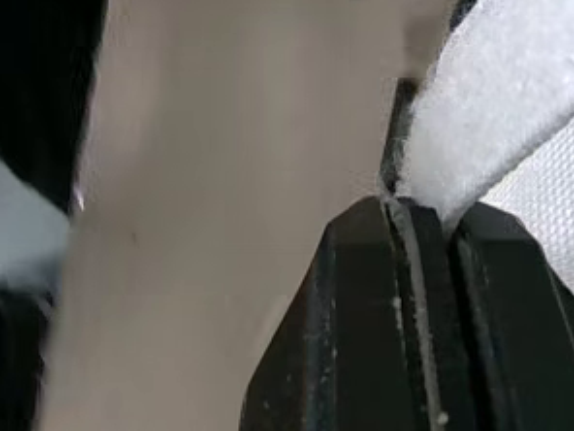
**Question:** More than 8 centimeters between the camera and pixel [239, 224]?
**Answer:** Yes.

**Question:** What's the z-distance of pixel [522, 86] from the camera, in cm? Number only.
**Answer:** 6.7

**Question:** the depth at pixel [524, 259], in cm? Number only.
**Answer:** 7.0

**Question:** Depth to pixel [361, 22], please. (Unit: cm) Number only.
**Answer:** 20.1

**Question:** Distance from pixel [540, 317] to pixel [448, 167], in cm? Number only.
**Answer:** 1.8

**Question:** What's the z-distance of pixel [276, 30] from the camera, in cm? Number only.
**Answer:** 21.7

